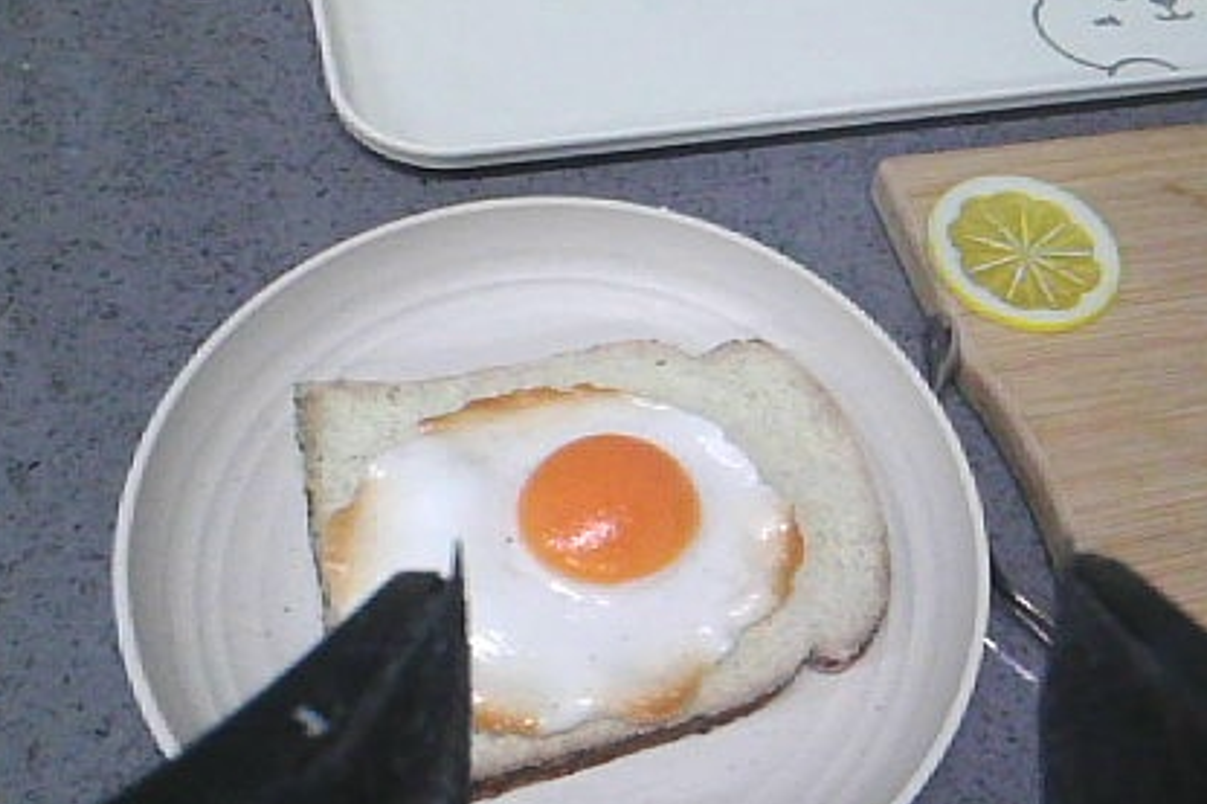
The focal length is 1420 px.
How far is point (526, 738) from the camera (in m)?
0.301
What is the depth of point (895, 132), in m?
0.470
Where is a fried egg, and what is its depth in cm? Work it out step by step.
Pixel: (622, 538)
Opposite edges: (422, 422), (697, 680)
Span in the image = sqrt((697 - 422)^2 + (680 - 422)^2) = 377 px
Physical span ≈ 9.0 cm
Distance = focal length * physical span / span in the image = 1420 * 9.0 / 377 = 33.9 cm
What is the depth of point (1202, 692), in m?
0.090
